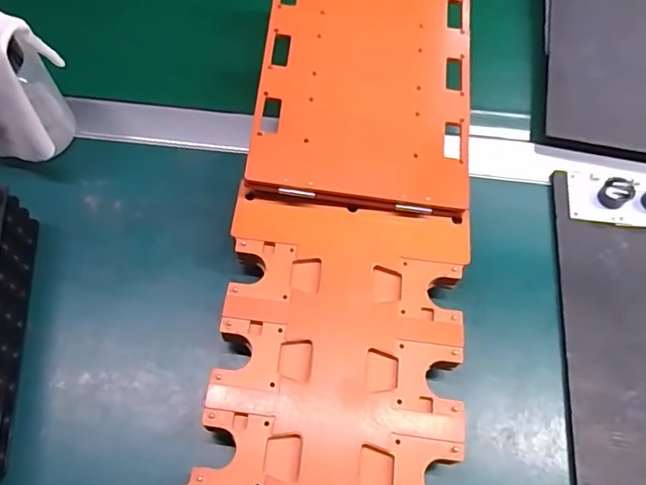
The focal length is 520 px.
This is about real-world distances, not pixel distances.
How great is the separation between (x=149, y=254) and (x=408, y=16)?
281 mm

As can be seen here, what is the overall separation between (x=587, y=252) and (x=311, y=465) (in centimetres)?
26.9

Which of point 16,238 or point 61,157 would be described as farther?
point 61,157

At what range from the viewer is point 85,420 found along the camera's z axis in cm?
32.8

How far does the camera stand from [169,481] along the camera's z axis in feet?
1.05

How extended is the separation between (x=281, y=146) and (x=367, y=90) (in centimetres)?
8.2

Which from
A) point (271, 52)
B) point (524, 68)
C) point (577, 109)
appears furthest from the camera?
point (524, 68)

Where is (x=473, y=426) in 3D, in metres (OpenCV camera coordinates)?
(0.099, 0.125, 0.350)

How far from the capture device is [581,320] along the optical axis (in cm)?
38.9

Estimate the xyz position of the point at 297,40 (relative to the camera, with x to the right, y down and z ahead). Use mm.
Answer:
(-22, -156, 411)

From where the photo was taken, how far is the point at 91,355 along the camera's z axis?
1.136ft

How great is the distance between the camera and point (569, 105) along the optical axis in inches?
18.36

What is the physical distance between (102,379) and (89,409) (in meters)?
0.02

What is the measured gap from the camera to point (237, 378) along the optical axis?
32.0 centimetres

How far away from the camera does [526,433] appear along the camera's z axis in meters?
0.35

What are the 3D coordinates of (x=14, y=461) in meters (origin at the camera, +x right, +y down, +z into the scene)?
(-0.201, 0.143, 0.313)

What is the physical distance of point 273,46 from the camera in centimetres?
40.7

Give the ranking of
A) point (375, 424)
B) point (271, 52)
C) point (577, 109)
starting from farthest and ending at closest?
point (577, 109) > point (271, 52) > point (375, 424)

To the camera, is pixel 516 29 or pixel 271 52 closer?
pixel 271 52

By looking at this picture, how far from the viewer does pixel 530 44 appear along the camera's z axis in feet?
1.81

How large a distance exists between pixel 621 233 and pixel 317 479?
30.4cm

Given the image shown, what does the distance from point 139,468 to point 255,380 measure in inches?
3.76
